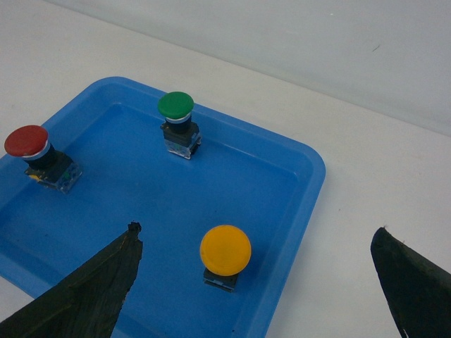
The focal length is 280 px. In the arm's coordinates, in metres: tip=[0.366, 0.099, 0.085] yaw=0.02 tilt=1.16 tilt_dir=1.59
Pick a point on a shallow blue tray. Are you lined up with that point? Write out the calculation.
Shallow blue tray: pixel (310, 177)
Spot straight below the gripper: (238, 318)
Offset right in the picture ≈ 0.076 m
Offset up in the picture ≈ 0.133 m
Picture right, in the arm's axes = (cos(yaw), sin(yaw)) = (cos(0.02), sin(0.02)) = (1.000, 0.020)
Picture up, in the arm's axes = (-sin(yaw), cos(yaw)) = (-0.020, 1.000)
Move = offset right * picture right + offset up * picture up = 0.076 * (1.000, 0.020) + 0.133 * (-0.020, 1.000) = (0.073, 0.135) m
Goal = tip + move = (0.366, 0.099) + (0.073, 0.135) = (0.439, 0.234) m
Length of the move = sqrt(0.073^2 + 0.135^2) = 0.153 m
Lined up (within 0.02 m)? 0.153 >= 0.02, so no
